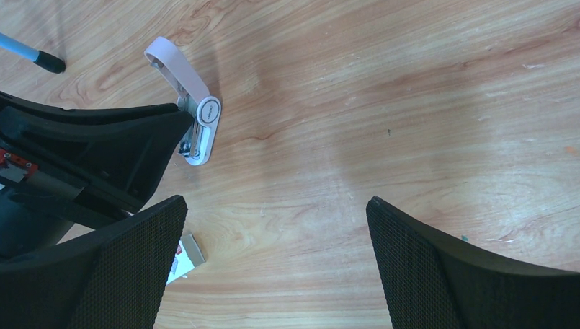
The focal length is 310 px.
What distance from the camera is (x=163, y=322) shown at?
33.4 centimetres

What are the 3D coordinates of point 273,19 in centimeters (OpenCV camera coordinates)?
(-1.3, -11.3, 24.0)

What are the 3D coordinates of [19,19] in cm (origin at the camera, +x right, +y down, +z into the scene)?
(-36.8, -19.7, 41.2)

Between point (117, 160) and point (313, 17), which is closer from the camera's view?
point (117, 160)

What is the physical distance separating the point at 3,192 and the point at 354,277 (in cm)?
21.5

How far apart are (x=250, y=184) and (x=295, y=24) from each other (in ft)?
0.434

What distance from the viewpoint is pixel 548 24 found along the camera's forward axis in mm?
166

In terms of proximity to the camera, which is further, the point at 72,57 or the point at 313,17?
the point at 72,57

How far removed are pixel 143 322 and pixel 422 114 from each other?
185 millimetres

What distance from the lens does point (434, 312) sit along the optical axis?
3.24 inches

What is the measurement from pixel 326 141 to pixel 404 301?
0.464 feet

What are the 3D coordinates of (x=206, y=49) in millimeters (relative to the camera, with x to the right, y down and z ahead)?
(-74, -102, 272)

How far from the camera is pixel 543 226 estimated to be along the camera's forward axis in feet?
0.573

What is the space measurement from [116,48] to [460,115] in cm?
33.5

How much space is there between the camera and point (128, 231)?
9.7 centimetres

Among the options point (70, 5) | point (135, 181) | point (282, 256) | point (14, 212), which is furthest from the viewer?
point (70, 5)

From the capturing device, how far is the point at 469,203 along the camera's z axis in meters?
0.191

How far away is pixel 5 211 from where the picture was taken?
16.1cm

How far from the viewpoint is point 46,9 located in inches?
14.98

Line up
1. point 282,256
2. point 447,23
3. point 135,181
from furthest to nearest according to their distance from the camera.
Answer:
point 282,256 > point 135,181 > point 447,23

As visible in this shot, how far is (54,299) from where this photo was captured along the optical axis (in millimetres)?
67

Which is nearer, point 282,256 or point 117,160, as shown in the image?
point 117,160

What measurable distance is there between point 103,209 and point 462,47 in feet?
0.802
